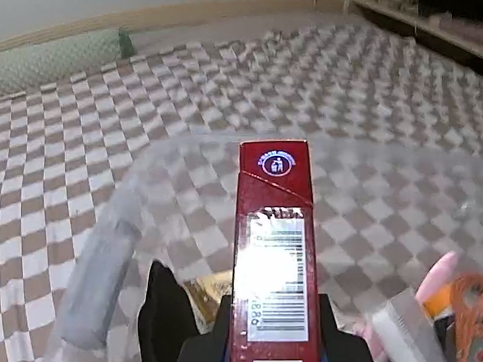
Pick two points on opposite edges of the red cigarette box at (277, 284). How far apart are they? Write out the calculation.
Real size ≈ 2.2 cm
Edges: (233, 284), (316, 284)
Size in pixels = 316 − 233 = 83 px
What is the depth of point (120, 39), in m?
0.876
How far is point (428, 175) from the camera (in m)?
0.294
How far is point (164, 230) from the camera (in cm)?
25.8
